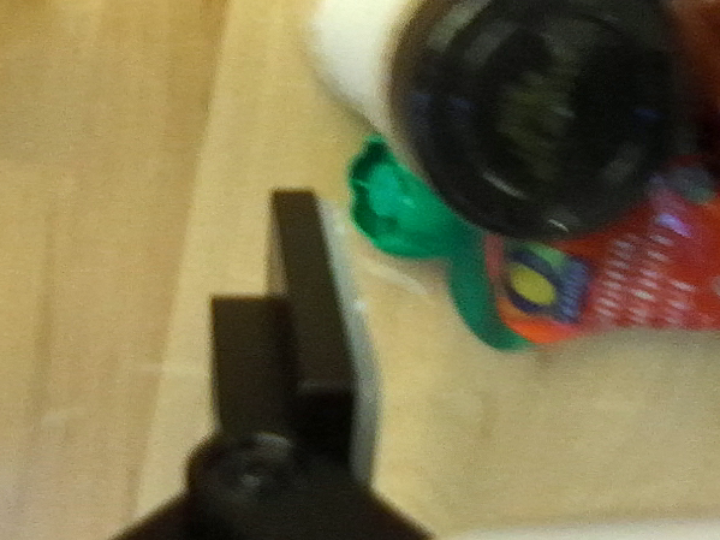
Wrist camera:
Measured from the camera, the spot at (88, 469) is 12.5 inches away.
Measured from the camera, the black-lidded jar seen at (539, 87) is 7.8 inches away.
Measured from the camera, the spot at (666, 214) is 11.6 inches away.
Measured from the camera, the spot at (480, 463) is 13.5 inches away.
Measured from the camera, the spot at (195, 142) is 11.7 inches away.
Measured from the camera, the spot at (243, 231) is 12.1 inches away.
From the lens, the spot at (427, 270) is about 12.6 inches away.
The z-distance from the camera to the spot at (485, 399) is 13.2 inches.
